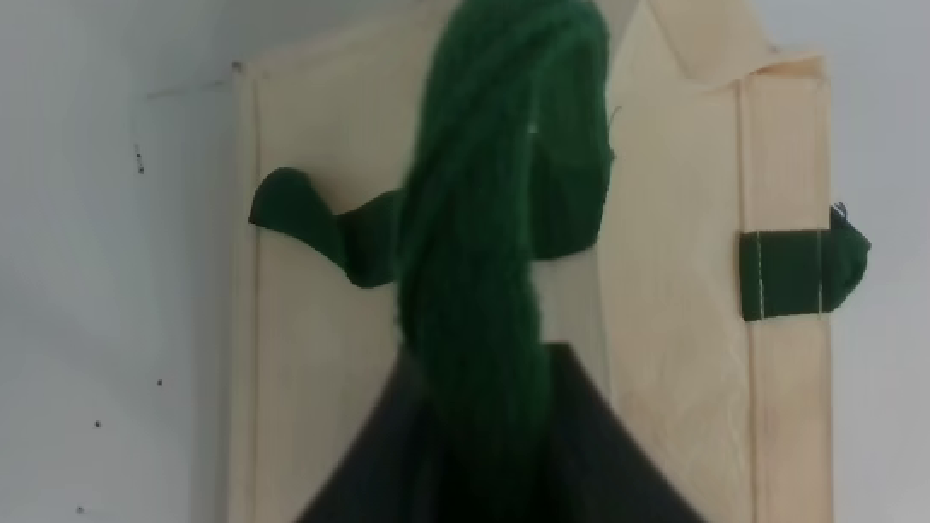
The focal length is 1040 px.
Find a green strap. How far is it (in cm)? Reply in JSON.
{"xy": [795, 272], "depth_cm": 46.8}
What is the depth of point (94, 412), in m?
0.48
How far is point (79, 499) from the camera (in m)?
0.47
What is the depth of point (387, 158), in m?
0.46
